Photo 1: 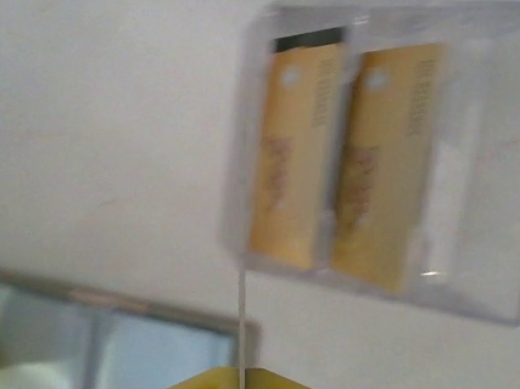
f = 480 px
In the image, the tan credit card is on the right.
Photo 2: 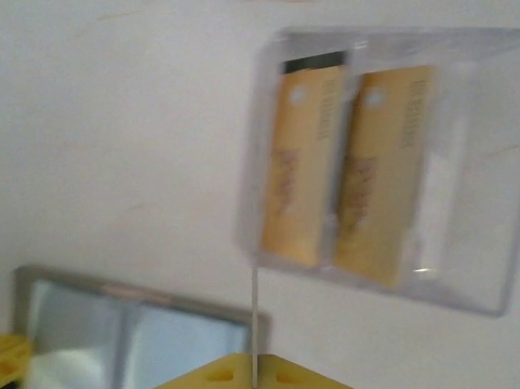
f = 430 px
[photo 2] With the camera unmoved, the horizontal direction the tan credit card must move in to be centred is left.
